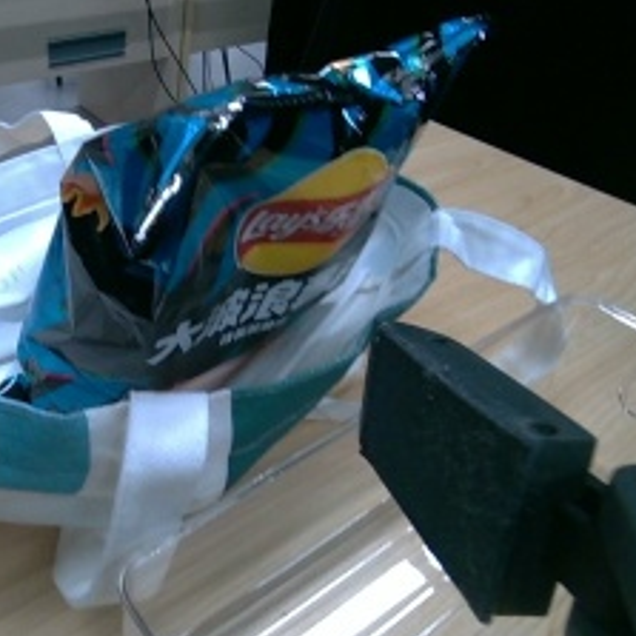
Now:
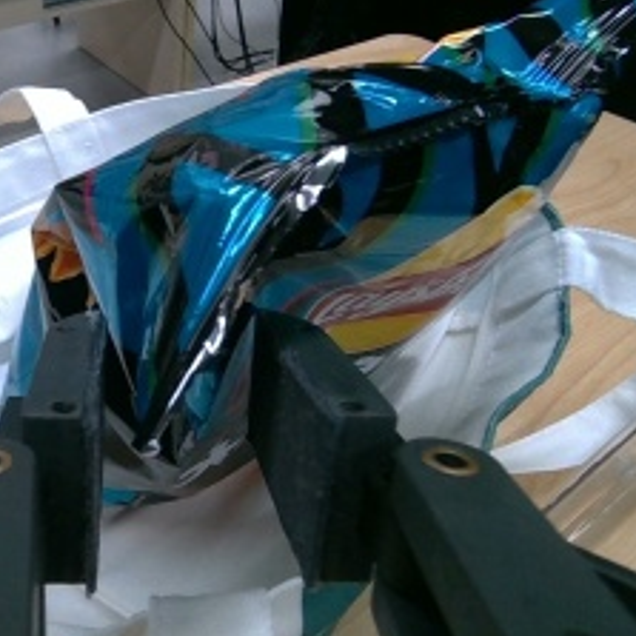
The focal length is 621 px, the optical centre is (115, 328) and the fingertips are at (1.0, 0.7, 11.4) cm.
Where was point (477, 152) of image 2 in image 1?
[334, 122]
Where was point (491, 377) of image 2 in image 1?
[384, 309]
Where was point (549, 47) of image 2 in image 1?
[391, 72]
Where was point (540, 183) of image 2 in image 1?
[385, 151]
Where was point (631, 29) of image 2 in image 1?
[439, 64]
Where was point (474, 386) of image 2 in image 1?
[374, 320]
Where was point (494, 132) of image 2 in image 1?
[347, 112]
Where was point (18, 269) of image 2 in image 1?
[33, 247]
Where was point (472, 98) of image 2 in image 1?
[326, 88]
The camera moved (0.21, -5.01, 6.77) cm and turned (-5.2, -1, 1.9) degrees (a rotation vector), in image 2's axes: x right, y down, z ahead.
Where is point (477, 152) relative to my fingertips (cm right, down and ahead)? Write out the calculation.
In image 1: (334, 122)
Lens distortion: small
Corrected for the turn = (334, 122) rotated by (5.2, 1, -1.9) degrees = (346, 48)
Parallax in x = 346 - 477 = -131 px
Pixels from centre = 346 - 115 = 231 px
Depth = (focal length * move right - pixels from centre * move ahead) / parallax = (621 * 0.21 - 231 * 6.77) / (-131) = (130.41 - 1563.87) / (-131) = -1433.46 / (-131) = 10.9 cm
Right of the camera = (x - centre x) * depth / focal length = (477 - 115) * 10.9 / 621 = 6.4 cm
Down from the camera = (y - centre y) * depth / focal length = (152 - 328) * 10.9 / 621 = -3.1 cm
From the fingertips = (right, down, depth) - fingertips = (6.4, -3.1, 10.9) - (1.0, 0.7, 11.4) = (5.4, -3.8, -0.5) cm
Between the fingers? no
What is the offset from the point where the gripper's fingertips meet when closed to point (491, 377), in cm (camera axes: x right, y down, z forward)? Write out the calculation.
In image 1: (384, 309)
Lens distortion: small
Corrected for the turn = (384, 309) rotated by (5.2, 1, -1.9) degrees = (397, 243)
Parallax in y = 243 - 377 = -134 px
Pixels from centre = 243 - 328 = -85 px
Depth = (focal length * move down - pixels from centre * move ahead) / parallax = (621 * (-5.01) - (-85) * 6.77) / (-134) = (-3111.21 - (-575.45)) / (-134) = -2535.76 / (-134) = 18.9 cm
Right of the camera = (x - centre x) * depth / focal length = (491 - 115) * 18.9 / 621 = 11.4 cm
Down from the camera = (y - centre y) * depth / focal length = (377 - 328) * 18.9 / 621 = 1.5 cm
From the fingertips = (right, down, depth) - fingertips = (11.4, 1.5, 18.9) - (1.0, 0.7, 11.4) = (10.4, 0.8, 7.5) cm
Between the fingers? no
